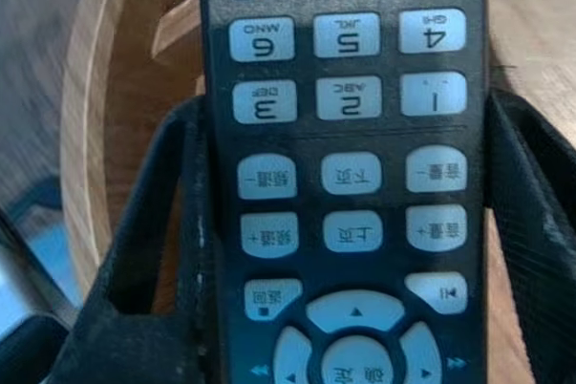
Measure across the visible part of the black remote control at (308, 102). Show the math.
Actual size ≈ 4.6 cm
Edge pixels: (208, 104), (483, 101)
Size in the image = √((483 - 208)² + (104 - 101)²) = 275 px
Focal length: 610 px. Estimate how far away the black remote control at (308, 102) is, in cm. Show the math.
Depth = focal length · actual size / size in the image = 610 · 4.6 / 275 = 10.2 cm
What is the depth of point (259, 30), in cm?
10.1
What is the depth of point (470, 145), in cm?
10.2
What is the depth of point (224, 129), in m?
0.105
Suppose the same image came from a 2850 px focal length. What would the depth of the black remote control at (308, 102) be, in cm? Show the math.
Depth = focal length · actual size / size in the image = 2850 · 4.6 / 275 = 47.7 cm
